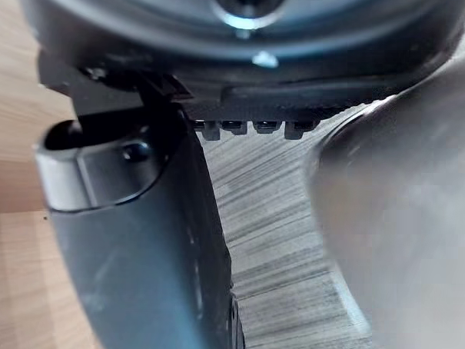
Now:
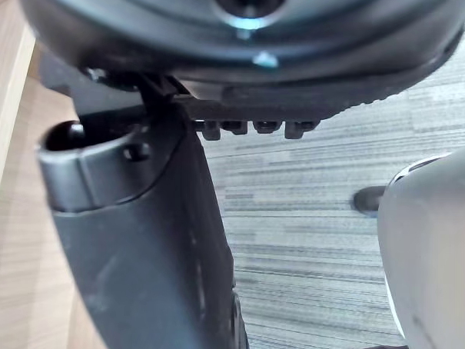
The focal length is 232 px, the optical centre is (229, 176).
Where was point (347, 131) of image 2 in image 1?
[263, 146]
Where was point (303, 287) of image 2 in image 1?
[282, 291]
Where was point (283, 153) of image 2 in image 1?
[224, 182]
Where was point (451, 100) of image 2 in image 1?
hidden
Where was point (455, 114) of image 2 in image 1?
hidden
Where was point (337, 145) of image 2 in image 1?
[261, 160]
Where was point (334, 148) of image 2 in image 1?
[259, 164]
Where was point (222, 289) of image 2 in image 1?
on the gripper
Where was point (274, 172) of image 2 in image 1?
[224, 201]
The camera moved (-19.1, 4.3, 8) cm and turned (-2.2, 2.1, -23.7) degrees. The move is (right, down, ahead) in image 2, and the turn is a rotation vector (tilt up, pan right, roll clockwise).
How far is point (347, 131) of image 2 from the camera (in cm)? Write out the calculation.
Match in image 1: (263, 146)
Lens distortion: small
Corrected for the turn = (263, 146) rotated by (2.2, -2.1, 23.7) degrees = (266, 152)
Disparity in x = 266 - 347 = -81 px
Pixels from centre = 266 - 229 = 37 px
Depth = (focal length * move right - pixels from centre * move ahead) / disparity = (232 * (-19.1) - 37 * 8) / (-81) = (-4431.2 - 296) / (-81) = -4727.2 / (-81) = 58.4 cm
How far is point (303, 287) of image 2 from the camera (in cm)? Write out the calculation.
Match in image 1: (282, 291)
Lens distortion: small
Corrected for the turn = (282, 291) rotated by (2.2, -2.1, 23.7) degrees = (225, 289)
Disparity in x = 225 - 303 = -78 px
Pixels from centre = 225 - 229 = -4 px
Depth = (focal length * move right - pixels from centre * move ahead) / disparity = (232 * (-19.1) - (-4) * 8) / (-78) = (-4431.2 - (-32)) / (-78) = -4399.2 / (-78) = 56.4 cm
